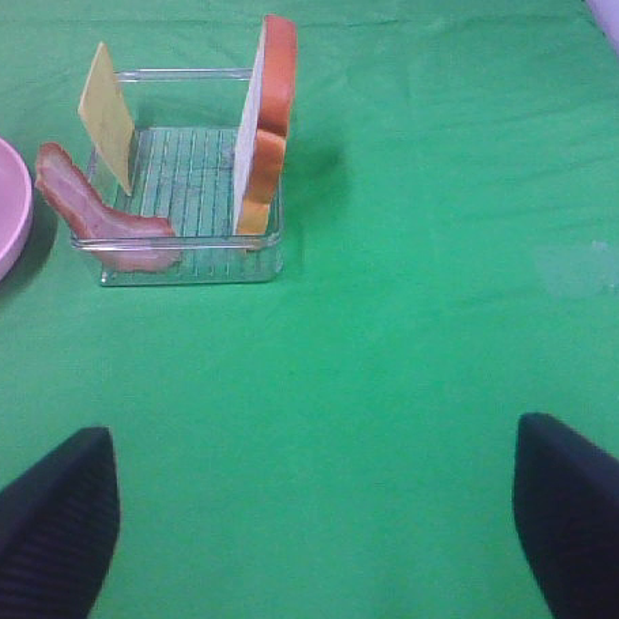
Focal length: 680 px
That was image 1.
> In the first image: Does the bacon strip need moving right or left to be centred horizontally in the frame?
right
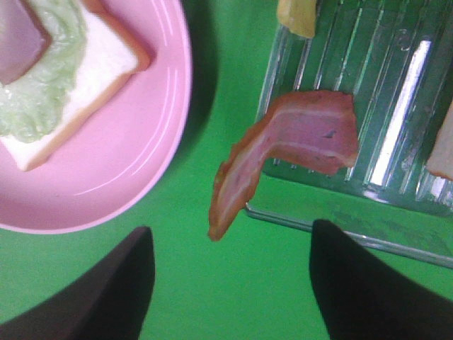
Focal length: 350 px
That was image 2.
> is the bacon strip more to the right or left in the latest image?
right
